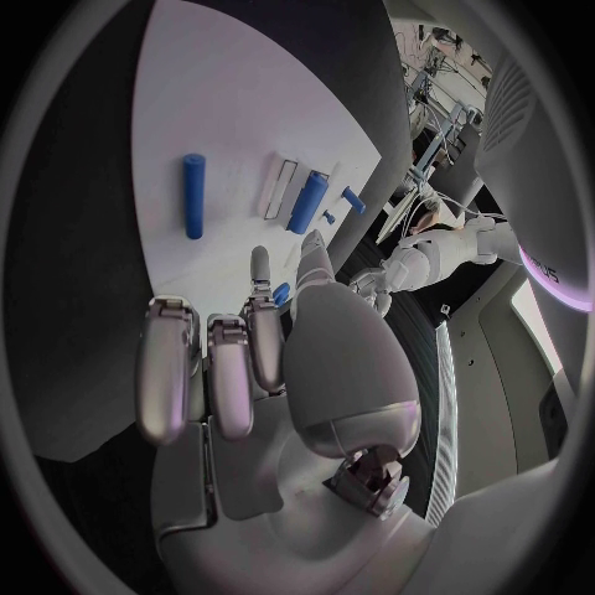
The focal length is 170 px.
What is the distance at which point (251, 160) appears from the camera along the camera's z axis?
0.12 metres

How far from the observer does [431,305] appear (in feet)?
7.68

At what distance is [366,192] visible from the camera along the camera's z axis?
0.36 metres

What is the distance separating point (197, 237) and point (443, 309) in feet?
11.37

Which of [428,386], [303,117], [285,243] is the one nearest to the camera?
[303,117]

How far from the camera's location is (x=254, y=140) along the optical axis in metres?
0.10

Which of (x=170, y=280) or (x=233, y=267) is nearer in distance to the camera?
(x=170, y=280)

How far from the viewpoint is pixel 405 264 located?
0.32 m

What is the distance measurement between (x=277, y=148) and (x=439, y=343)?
3252 millimetres

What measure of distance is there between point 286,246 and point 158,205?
0.20 meters

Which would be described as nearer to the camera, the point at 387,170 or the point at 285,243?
the point at 285,243

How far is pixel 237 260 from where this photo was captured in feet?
0.64

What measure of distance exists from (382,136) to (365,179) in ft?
0.26

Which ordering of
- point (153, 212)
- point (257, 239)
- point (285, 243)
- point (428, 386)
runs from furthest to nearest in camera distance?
point (428, 386) > point (285, 243) > point (257, 239) > point (153, 212)

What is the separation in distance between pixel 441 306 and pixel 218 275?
3.42 meters

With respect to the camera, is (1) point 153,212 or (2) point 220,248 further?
(2) point 220,248

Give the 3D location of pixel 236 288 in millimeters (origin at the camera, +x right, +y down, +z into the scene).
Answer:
(-82, -10, 232)

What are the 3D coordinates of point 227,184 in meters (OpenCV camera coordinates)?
(-0.053, -0.072, 0.117)

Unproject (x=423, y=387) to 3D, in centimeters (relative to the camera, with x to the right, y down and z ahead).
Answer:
(147.4, 82.3, 145.1)

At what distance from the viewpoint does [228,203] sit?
0.13m

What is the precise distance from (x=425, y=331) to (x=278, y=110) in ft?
9.61

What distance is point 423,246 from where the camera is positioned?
0.33m

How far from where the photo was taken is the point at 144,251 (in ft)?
0.31
